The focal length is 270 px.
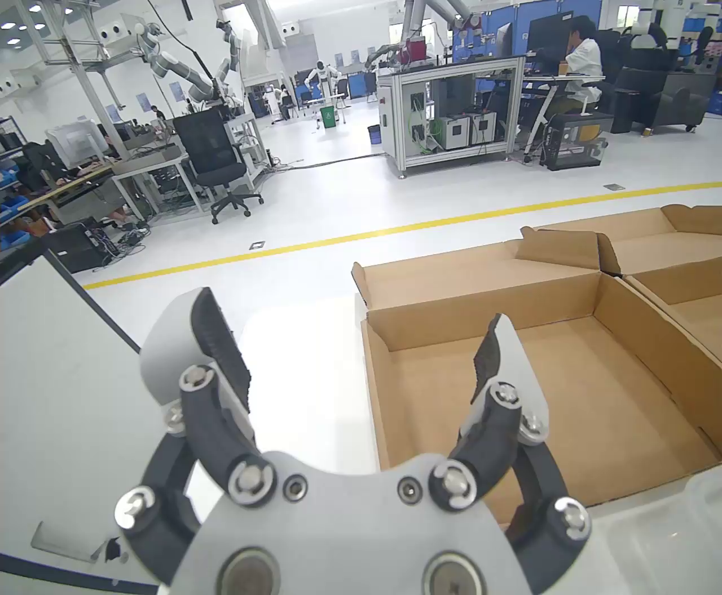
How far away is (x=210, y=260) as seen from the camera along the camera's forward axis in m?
2.32

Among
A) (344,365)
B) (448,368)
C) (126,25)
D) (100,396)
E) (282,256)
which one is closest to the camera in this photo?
(448,368)

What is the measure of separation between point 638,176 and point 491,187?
127.8 centimetres

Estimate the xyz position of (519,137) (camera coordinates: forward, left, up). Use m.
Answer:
(2.950, -1.908, 1.879)

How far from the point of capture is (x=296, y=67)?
543.4cm

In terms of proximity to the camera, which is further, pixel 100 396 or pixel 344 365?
pixel 100 396

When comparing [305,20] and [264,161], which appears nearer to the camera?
[264,161]

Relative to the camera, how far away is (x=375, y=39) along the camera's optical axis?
4697mm

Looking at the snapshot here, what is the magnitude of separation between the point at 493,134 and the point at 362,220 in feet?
6.02

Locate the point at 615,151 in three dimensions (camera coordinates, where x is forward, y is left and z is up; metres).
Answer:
(2.629, -2.807, 1.608)

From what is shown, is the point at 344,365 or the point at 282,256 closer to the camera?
the point at 344,365

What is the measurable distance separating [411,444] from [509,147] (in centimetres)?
355.2

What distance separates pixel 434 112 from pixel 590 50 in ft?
5.16

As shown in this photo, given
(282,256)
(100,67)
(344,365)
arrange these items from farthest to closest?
(100,67), (282,256), (344,365)

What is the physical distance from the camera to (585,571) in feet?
0.58

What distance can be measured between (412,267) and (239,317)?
4.569ft

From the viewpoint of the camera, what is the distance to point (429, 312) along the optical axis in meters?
0.35

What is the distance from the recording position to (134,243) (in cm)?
298.1

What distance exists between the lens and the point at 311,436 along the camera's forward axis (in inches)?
12.21

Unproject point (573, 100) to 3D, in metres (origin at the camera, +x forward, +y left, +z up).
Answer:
(2.463, -2.204, 2.006)

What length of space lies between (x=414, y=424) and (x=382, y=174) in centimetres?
324.7

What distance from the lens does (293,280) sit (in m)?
1.87

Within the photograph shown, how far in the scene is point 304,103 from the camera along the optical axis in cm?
574.9
